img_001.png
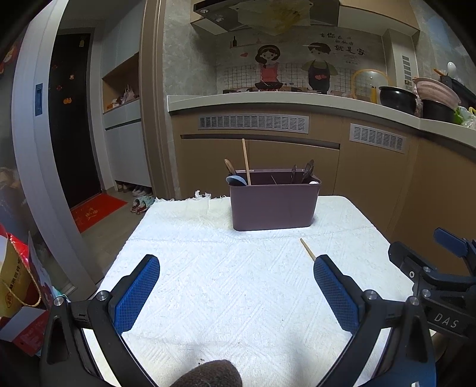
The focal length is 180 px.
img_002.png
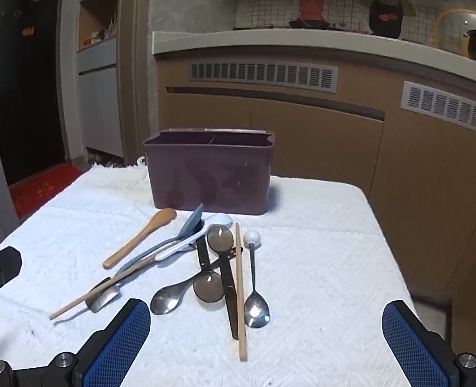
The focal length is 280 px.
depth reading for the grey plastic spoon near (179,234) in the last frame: 34.9 cm
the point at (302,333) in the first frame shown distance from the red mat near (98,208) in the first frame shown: 209.0 cm
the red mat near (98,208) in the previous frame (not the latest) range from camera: 155.8 cm
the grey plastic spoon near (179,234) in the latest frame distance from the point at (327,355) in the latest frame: 23.1 cm
